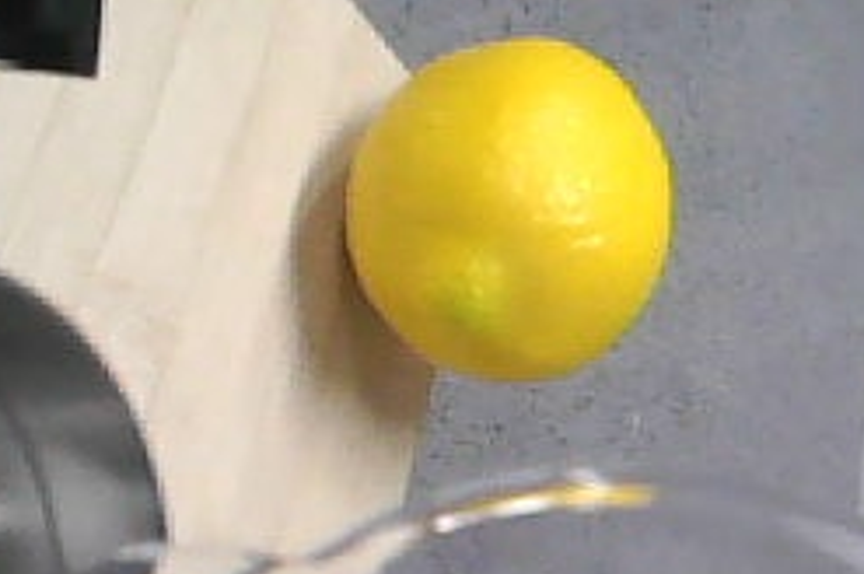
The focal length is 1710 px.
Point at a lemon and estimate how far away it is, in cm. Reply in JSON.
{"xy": [508, 173], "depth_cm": 31.7}
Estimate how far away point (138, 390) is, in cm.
29.8
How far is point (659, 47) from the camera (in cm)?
55.8
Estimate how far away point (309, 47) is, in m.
0.351
